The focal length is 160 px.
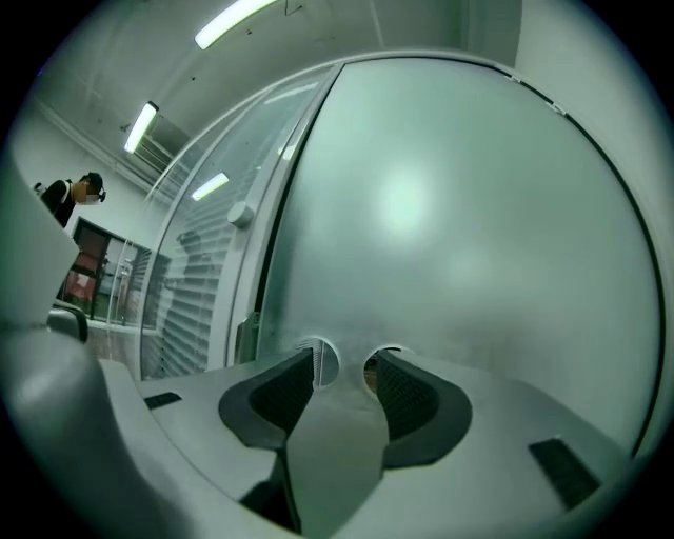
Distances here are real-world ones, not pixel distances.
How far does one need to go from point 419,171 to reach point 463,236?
8.0cm

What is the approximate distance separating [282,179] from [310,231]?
0.09 meters

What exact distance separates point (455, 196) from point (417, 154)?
6.8 centimetres

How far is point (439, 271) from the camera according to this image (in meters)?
0.11

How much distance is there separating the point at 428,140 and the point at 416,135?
0.02 metres

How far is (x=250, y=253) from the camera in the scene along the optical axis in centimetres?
15.1

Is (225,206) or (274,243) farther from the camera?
(225,206)

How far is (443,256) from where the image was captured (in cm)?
11.5

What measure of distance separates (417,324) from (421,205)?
10.2 centimetres

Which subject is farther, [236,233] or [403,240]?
[236,233]

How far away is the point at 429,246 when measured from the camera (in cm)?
12.0

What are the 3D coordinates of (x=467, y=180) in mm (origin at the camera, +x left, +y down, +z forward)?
(-135, -94, 127)

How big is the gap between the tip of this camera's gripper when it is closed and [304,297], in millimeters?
49

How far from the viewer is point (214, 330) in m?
0.13

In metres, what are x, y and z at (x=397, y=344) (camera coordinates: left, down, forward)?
(-0.044, 0.056, 0.108)

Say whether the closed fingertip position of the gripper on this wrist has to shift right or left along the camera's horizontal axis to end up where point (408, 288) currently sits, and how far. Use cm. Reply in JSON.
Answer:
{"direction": "right", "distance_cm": 6.1}

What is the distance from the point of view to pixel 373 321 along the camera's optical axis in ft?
0.38

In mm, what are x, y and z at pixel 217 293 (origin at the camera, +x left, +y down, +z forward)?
(133, 26, 149)

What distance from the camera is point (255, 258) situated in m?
0.15

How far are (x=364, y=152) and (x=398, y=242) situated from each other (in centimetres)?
14.1

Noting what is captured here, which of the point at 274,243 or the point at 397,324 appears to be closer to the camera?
the point at 397,324

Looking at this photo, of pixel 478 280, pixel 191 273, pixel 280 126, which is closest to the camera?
pixel 478 280

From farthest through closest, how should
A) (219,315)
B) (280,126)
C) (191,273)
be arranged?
1. (280,126)
2. (191,273)
3. (219,315)

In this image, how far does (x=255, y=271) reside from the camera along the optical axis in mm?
144

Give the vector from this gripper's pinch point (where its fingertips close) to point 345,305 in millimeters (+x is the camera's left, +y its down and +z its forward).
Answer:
(-13, -23, 21)

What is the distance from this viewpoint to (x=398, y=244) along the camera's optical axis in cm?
12.6
